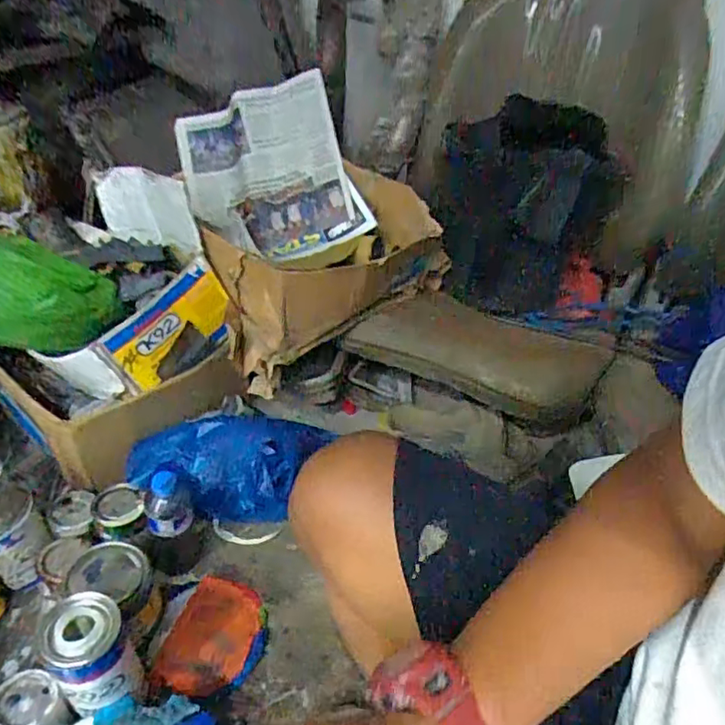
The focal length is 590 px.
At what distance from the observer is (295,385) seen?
1.093 meters

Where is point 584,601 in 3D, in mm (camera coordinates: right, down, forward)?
(137, 147, 348)

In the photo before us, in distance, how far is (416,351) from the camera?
1.003m

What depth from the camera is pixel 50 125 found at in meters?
1.178

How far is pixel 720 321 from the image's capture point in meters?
1.069

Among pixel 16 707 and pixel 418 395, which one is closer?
pixel 16 707

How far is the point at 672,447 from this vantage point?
357mm

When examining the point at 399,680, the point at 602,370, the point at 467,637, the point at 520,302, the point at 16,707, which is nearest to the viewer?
the point at 399,680

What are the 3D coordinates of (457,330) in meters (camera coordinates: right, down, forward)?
(0.178, -0.059, 1.094)

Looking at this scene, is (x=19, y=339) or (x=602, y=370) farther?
(x=602, y=370)

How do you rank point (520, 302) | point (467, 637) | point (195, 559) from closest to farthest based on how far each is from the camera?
1. point (467, 637)
2. point (195, 559)
3. point (520, 302)

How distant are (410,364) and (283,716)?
569mm

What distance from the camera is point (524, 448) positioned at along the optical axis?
1.046m

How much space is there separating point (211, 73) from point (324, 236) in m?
0.368

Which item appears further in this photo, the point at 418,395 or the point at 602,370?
the point at 418,395

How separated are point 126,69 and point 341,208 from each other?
0.582 m

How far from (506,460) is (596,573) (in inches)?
28.07

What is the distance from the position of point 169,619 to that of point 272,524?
20.5 centimetres

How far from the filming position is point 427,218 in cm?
96.7

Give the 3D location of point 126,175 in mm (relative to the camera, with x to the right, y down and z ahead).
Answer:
(-405, -319, 1055)

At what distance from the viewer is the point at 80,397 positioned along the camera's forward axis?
0.991m

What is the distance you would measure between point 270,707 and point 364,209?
785 mm

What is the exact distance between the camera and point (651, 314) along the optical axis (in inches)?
43.87
